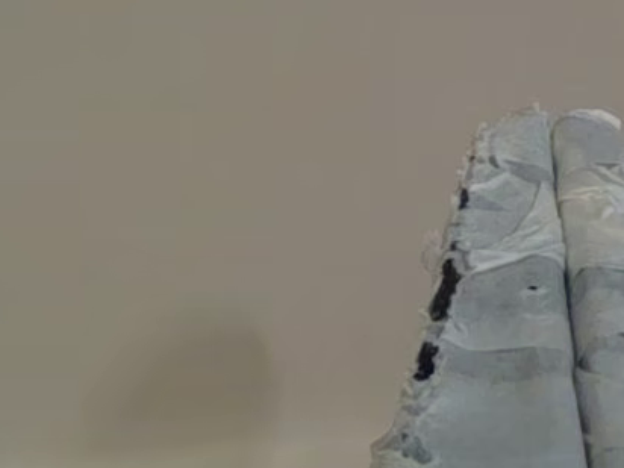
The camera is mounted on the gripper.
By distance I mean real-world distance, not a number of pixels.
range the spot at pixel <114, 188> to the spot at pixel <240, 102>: 0.034 m
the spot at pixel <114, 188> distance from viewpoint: 0.225 m
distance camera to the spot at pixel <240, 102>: 0.229 m
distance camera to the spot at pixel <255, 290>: 0.216 m
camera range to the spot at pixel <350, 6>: 0.235 m
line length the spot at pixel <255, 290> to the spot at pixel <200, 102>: 0.046 m
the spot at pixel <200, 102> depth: 0.230 m
